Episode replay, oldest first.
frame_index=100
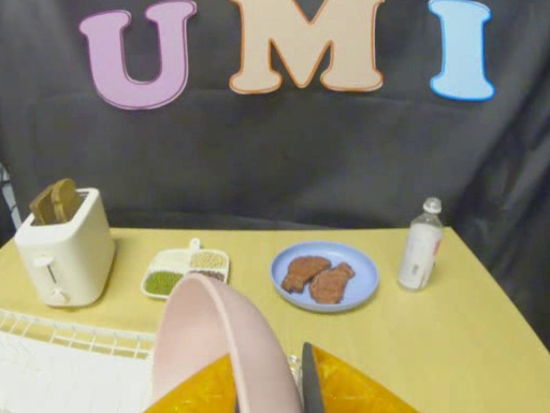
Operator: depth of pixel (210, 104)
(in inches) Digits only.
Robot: 31.2
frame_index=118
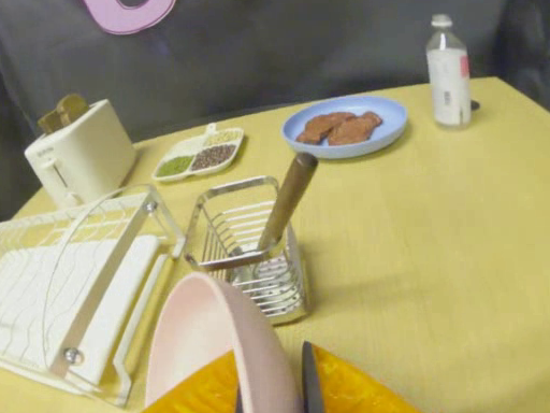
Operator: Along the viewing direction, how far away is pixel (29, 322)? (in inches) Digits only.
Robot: 13.0
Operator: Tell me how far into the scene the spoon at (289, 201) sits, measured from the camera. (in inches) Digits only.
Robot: 8.0
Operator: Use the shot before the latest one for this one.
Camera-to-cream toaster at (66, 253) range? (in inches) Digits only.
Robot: 19.6
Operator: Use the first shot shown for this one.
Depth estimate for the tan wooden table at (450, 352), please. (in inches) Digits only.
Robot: 17.8
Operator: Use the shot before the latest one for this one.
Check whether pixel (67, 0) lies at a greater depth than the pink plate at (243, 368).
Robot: Yes.
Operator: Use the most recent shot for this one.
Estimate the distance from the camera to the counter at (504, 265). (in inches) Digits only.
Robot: 10.1
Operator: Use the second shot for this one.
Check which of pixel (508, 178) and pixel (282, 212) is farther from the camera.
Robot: pixel (508, 178)
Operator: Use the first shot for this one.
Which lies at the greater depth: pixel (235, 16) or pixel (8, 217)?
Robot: pixel (8, 217)
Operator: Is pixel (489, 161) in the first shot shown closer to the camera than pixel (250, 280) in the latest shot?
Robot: No.
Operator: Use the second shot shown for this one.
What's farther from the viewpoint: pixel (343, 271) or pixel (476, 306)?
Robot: pixel (343, 271)
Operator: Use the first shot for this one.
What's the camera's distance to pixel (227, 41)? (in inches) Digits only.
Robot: 28.4
